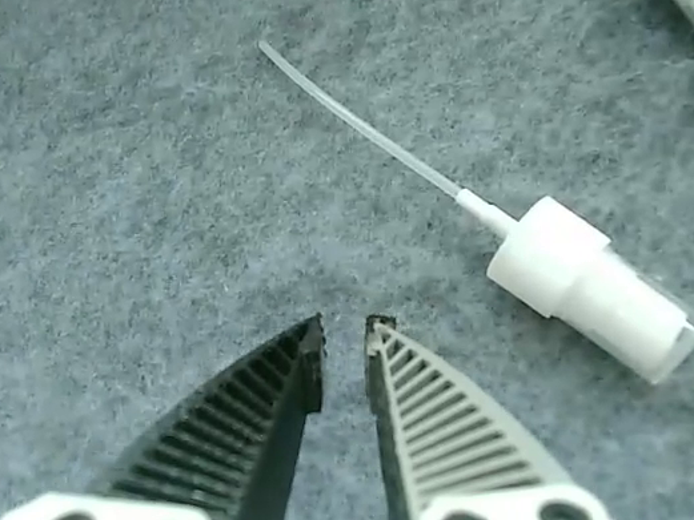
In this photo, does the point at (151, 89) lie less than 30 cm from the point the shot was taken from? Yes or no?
yes
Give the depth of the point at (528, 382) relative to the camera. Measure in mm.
It's about 145 mm away.
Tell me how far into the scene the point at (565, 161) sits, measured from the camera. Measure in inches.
About 6.0 in from the camera.
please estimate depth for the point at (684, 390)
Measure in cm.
Close to 13.4 cm.
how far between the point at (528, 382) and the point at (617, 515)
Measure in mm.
Approximately 33 mm.
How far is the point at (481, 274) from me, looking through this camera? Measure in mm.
The point at (481, 274) sits about 154 mm away.
